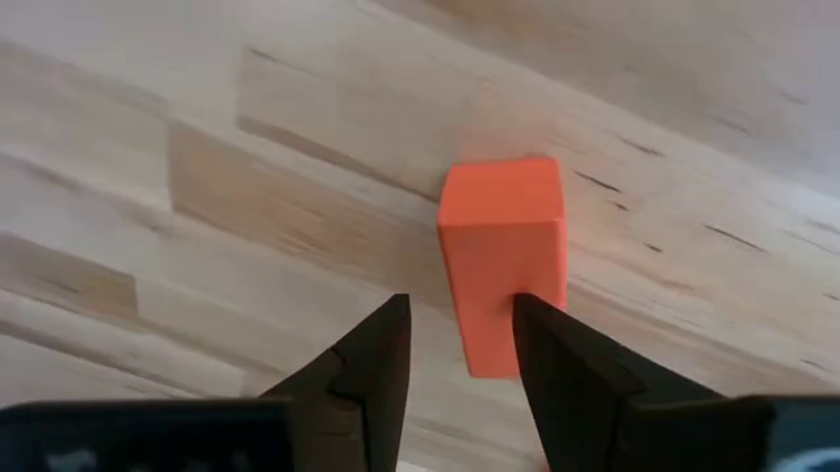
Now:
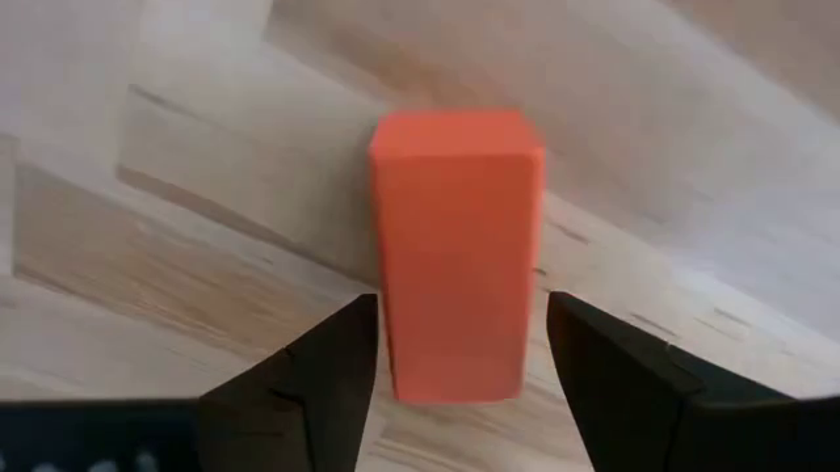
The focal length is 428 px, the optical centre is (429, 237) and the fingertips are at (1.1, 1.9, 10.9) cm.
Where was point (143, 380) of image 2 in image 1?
[272, 296]
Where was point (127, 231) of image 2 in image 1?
[249, 171]
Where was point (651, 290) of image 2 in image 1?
[734, 205]
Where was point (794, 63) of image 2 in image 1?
out of view
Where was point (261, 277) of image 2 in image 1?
[356, 205]
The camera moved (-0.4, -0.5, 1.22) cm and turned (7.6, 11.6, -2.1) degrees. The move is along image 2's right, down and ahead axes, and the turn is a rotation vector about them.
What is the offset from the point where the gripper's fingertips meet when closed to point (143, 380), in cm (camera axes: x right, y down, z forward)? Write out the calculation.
Same point in image 1: (272, 296)
Lens distortion: small, but the shift is too small to rely on once the turn is undone
Depth by eye: about 14.0 cm
Right of the camera: about -9.5 cm
Down from the camera: about 4.8 cm
From the fingertips = (right, down, depth) - fingertips = (-9.5, 4.8, 14.0) - (1.1, 1.9, 10.9) = (-10.6, 2.9, 3.1) cm
Between the fingers? no
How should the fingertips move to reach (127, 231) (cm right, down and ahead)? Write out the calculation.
Same point in image 1: (249, 171)
Lens distortion: small
With the camera's turn undone = (249, 171) rotated by (-7.6, -11.6, 2.1) degrees = (141, 215)
Parallax in y = 215 - 231 = -16 px
Pixels from centre = 215 - 237 = -22 px
Depth = (focal length * move down - pixels from centre * move ahead) / parallax = (428 * (-0.5) - (-22) * 1.22) / (-16) = (-214 - (-26.84)) / (-16) = -187.16 / (-16) = 11.7 cm
Right of the camera = (x - centre x) * depth / focal length = (127 - 429) * 11.7 / 428 = -8.3 cm
Down from the camera = (y - centre y) * depth / focal length = (231 - 237) * 11.7 / 428 = -0.2 cm
From the fingertips = (right, down, depth) - fingertips = (-8.3, -0.2, 11.7) - (1.1, 1.9, 10.9) = (-9.4, -2.1, 0.8) cm
Between the fingers? no
